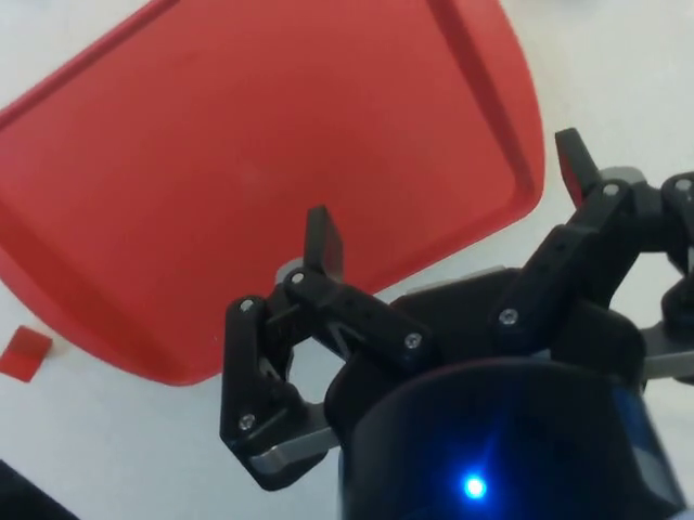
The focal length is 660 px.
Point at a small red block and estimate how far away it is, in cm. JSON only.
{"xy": [27, 349], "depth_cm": 53.6}
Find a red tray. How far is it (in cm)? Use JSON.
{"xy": [167, 163], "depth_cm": 46.2}
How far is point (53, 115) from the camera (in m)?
0.440
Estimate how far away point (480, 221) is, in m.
0.495
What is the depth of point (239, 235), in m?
0.498
